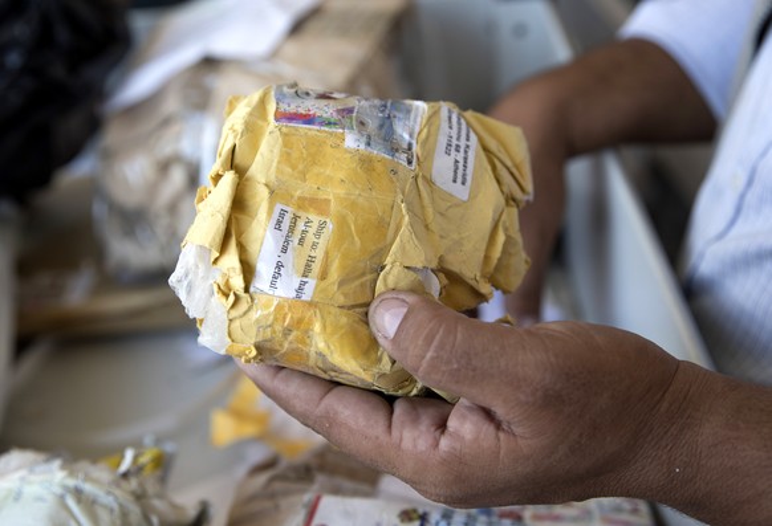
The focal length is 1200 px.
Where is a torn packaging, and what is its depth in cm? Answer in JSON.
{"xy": [348, 225], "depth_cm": 46.1}
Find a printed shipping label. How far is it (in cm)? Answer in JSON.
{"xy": [454, 155], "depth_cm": 49.6}
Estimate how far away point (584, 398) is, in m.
0.454
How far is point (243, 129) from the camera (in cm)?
48.3
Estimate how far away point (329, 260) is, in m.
0.458
